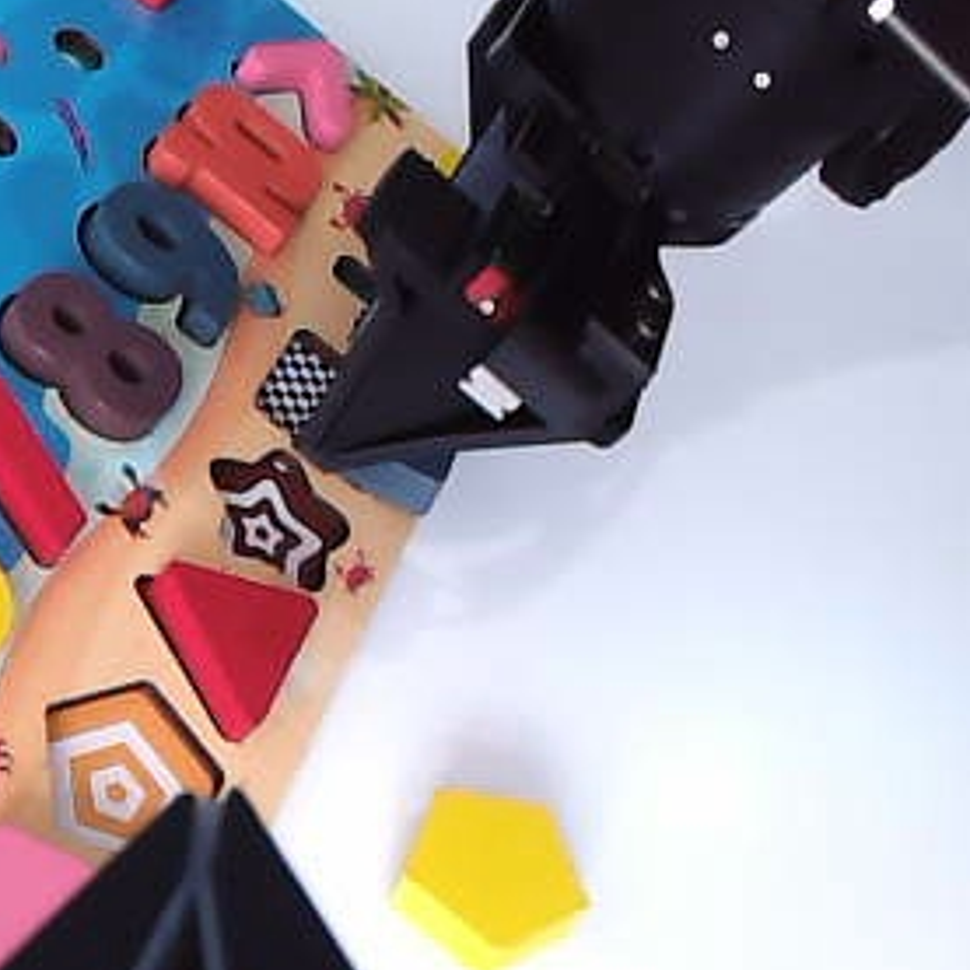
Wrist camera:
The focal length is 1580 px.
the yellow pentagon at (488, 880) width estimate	3.4 cm
